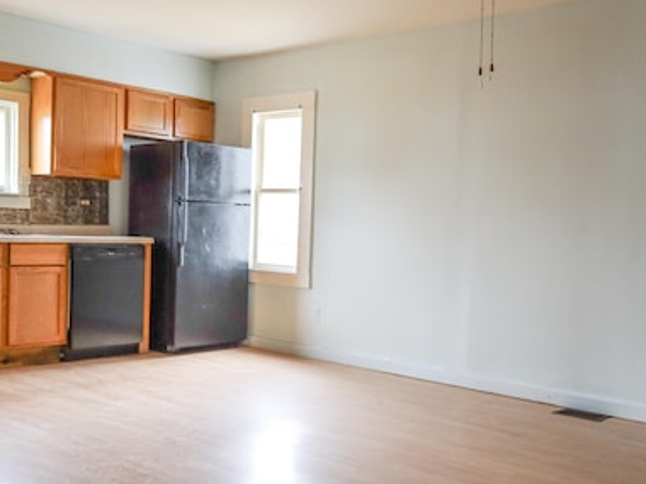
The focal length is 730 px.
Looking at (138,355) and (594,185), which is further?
(138,355)

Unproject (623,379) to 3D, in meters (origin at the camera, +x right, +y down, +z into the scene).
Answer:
(1.76, 0.81, 4.12)

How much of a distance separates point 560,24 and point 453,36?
2.67 ft

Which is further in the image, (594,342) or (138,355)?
(138,355)

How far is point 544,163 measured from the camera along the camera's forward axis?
14.8 feet

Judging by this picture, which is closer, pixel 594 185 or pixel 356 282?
pixel 594 185

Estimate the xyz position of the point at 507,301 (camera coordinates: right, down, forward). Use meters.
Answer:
(1.21, 0.39, 4.68)

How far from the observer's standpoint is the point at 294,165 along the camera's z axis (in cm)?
627

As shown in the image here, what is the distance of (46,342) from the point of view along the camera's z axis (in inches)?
212

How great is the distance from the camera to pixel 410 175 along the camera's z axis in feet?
17.3

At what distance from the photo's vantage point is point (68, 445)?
3513 millimetres

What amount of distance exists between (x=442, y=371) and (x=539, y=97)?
196 centimetres

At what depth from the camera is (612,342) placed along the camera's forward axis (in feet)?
13.7

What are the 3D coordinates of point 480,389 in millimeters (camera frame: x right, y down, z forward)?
(1051, 989, 4783)

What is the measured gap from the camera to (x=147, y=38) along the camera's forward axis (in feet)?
19.7

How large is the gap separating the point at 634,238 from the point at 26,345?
4128mm

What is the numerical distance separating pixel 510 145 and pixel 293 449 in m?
2.45

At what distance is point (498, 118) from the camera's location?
15.6ft

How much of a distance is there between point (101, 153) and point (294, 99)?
1.58m

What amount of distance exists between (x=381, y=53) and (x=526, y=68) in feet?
4.08

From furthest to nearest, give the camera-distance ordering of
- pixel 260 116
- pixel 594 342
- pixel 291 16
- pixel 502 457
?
pixel 260 116 → pixel 291 16 → pixel 594 342 → pixel 502 457

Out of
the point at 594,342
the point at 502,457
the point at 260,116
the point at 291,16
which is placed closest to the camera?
the point at 502,457

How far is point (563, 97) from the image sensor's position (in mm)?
4429
